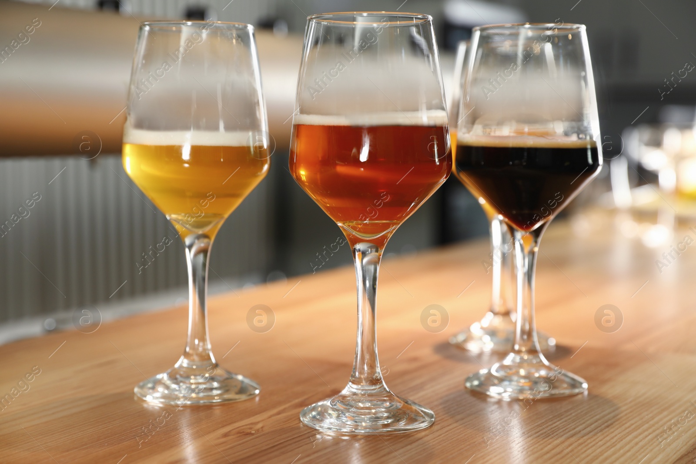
(1) Looking at the light golden beer in glass seen at x=194, y=173, how wide is it (cm)? Roughly is fine. Just the number.
Solution: 7
(2) How long is the glass stem seen at x=366, y=318 at its longest point (cm)? Roughly is fine. Just the number.
Solution: 7
(3) How long is the glass foot base seen at x=367, y=412 physically (cm)? Roughly is fine. Just the number.
Solution: 7
